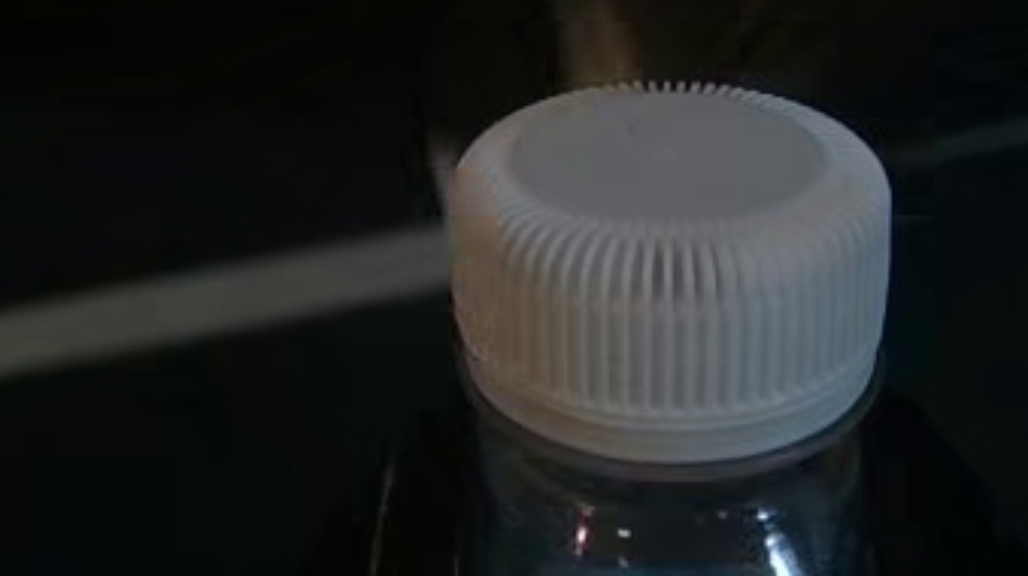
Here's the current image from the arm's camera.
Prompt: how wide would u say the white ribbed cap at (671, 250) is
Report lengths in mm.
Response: 27 millimeters

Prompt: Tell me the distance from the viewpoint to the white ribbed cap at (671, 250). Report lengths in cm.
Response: 7.0 centimeters

